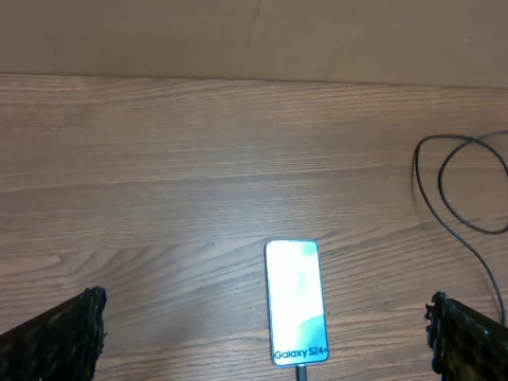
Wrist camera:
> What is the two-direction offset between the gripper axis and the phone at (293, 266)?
Right: 3.3 cm, then down: 22.7 cm
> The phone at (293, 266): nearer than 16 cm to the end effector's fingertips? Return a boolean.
False
